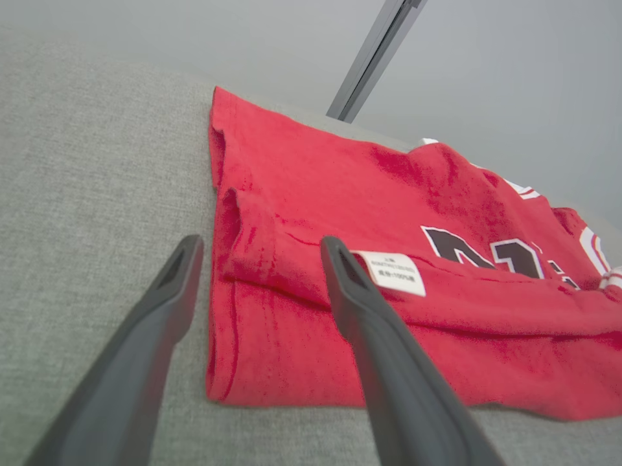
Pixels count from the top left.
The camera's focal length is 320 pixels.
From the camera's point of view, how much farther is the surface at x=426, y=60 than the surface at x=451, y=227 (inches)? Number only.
14
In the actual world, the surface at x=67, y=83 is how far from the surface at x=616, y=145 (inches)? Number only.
42
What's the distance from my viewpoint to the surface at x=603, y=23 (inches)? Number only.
23
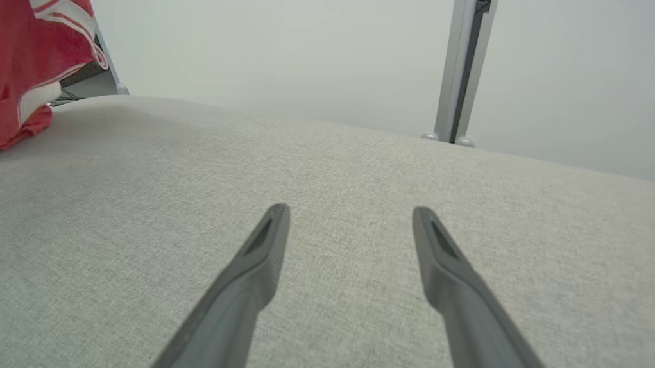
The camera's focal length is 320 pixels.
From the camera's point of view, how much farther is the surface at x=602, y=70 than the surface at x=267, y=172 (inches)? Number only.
6
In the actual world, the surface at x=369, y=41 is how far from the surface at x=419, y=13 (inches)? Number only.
4
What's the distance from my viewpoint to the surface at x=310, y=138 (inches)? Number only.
15
